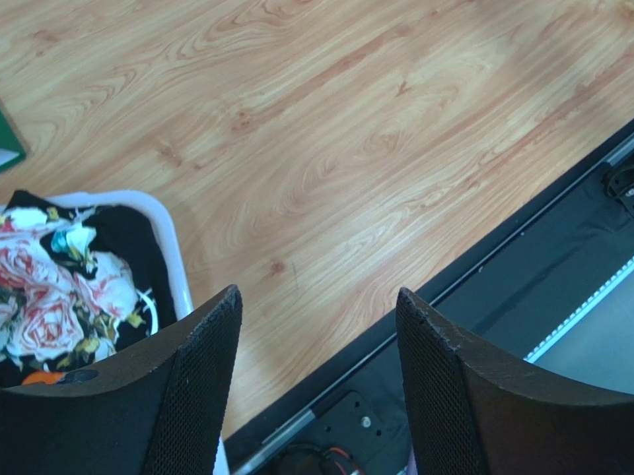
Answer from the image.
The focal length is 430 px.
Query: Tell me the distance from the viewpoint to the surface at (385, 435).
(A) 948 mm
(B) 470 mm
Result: B
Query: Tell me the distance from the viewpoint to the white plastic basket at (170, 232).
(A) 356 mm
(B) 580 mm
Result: A
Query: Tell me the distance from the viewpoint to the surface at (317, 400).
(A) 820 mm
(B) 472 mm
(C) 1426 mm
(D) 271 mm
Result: B
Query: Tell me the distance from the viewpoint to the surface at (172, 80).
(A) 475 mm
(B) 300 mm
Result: A
